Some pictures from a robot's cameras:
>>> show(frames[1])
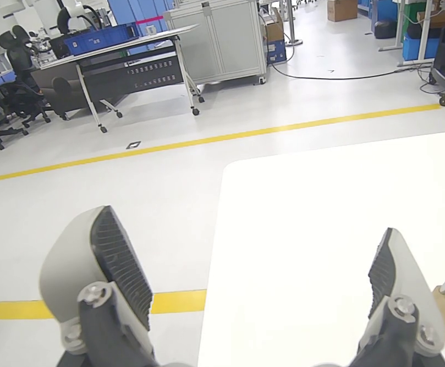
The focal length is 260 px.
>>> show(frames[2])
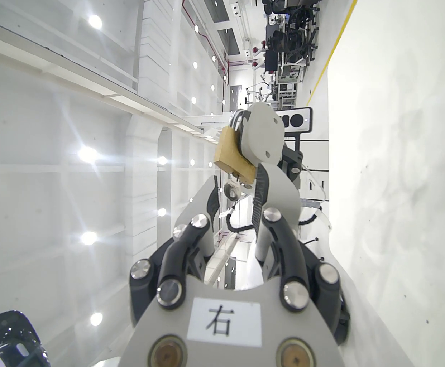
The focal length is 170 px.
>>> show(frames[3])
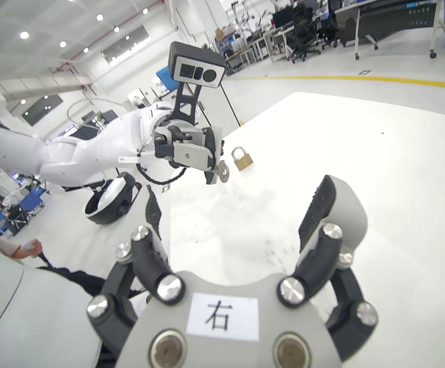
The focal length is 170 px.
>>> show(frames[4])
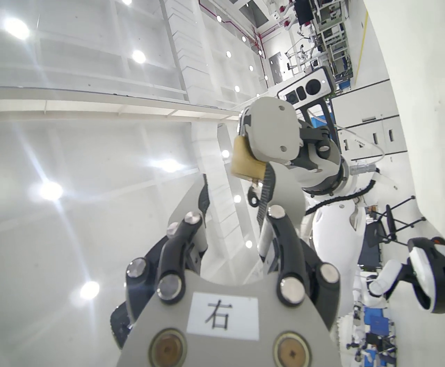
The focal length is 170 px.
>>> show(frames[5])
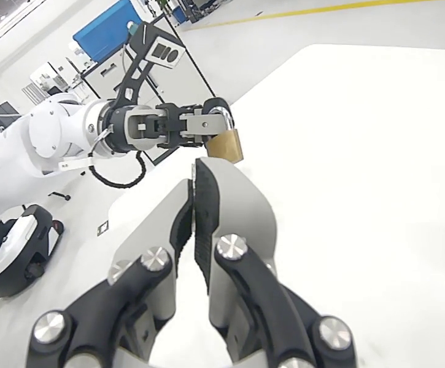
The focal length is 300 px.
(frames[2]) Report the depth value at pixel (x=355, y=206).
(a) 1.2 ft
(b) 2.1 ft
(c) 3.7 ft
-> a
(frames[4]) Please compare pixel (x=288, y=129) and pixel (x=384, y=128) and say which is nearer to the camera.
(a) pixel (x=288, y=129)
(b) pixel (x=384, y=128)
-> a
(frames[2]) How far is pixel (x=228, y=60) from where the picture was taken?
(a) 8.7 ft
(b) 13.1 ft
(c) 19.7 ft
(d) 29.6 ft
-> c
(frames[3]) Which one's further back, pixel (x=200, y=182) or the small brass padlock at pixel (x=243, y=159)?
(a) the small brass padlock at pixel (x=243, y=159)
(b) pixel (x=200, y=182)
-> b
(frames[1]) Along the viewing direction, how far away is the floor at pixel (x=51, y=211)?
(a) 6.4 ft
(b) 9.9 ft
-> a
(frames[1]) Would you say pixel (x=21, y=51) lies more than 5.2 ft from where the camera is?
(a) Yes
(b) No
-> a
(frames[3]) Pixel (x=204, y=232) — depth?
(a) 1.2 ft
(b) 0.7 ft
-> a
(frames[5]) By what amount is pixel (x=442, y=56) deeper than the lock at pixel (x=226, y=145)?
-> 0.3 ft
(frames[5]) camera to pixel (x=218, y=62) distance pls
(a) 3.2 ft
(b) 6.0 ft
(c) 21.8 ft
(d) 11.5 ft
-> d
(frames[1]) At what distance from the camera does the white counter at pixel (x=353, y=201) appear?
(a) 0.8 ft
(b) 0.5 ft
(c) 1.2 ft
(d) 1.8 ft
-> c
